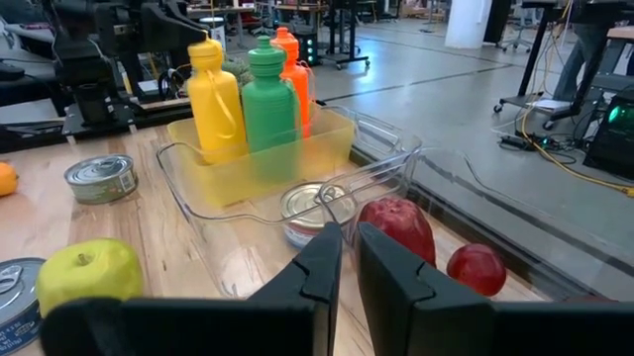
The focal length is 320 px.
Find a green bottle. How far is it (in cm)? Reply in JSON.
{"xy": [269, 97], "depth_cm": 41.5}
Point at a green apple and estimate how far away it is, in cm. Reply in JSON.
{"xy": [93, 268], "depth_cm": 25.6}
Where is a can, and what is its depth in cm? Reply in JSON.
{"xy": [102, 177], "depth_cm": 43.7}
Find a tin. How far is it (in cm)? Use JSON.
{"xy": [300, 199], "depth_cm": 36.6}
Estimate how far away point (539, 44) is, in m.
2.934
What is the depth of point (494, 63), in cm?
503.5
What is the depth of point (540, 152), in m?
2.439
